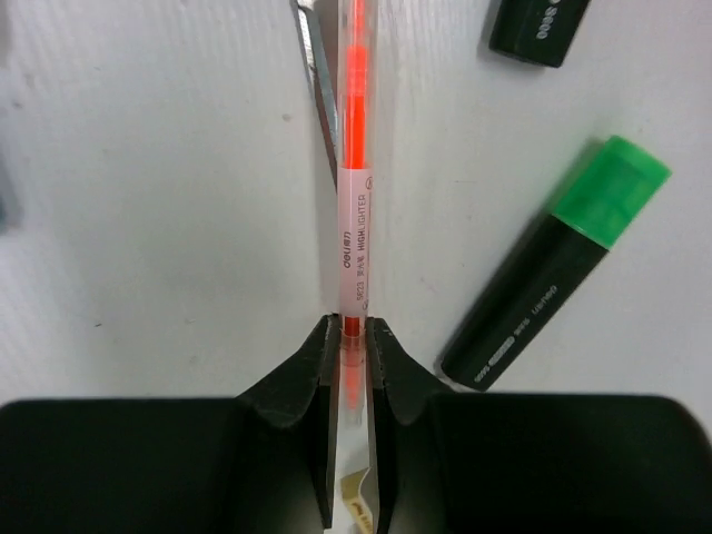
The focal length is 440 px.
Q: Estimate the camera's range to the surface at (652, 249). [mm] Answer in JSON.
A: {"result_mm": 173}
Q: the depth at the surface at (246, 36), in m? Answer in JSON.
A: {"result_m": 0.120}
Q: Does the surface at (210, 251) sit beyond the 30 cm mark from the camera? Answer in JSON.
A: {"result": false}
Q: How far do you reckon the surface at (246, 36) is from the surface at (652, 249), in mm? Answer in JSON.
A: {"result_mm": 169}
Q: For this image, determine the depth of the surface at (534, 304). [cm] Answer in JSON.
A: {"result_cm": 15.5}
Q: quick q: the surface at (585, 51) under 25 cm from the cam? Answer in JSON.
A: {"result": true}
